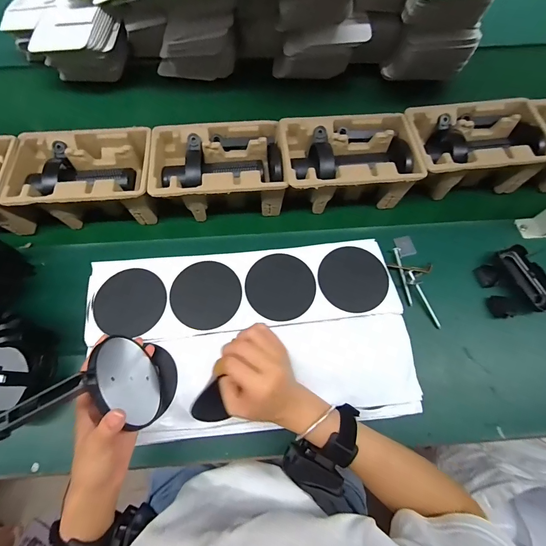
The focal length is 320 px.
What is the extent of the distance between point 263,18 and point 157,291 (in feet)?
2.148

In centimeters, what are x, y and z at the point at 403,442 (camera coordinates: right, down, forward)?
(18.3, 23.6, 46.7)

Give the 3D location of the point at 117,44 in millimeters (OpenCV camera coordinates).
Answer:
(-353, -518, 693)

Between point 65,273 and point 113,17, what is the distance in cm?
59.1

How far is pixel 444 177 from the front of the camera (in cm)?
56.1

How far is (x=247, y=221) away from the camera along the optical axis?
59.4cm

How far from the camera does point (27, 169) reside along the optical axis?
0.523 m

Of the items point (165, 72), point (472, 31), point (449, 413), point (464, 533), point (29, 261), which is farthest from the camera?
point (165, 72)

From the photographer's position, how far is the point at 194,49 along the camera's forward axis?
0.676 m

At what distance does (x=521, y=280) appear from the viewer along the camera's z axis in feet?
1.743

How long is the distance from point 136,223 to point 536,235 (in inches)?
28.09

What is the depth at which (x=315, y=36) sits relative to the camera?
2.149 feet

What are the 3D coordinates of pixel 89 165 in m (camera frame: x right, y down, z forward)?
(-0.319, -0.188, 0.539)

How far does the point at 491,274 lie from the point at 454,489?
33.4 cm

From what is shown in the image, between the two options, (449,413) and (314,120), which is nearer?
(449,413)

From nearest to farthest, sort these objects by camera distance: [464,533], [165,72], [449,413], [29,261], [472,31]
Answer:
[464,533] < [449,413] < [29,261] < [472,31] < [165,72]

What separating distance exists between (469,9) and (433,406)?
28.33 inches

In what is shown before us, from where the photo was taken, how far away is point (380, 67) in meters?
0.745

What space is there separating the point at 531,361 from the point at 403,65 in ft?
2.070

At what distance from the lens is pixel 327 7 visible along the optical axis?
1.993 feet

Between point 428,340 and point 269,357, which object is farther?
point 428,340

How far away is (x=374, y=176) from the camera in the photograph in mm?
502

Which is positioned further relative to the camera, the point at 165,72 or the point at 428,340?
the point at 165,72
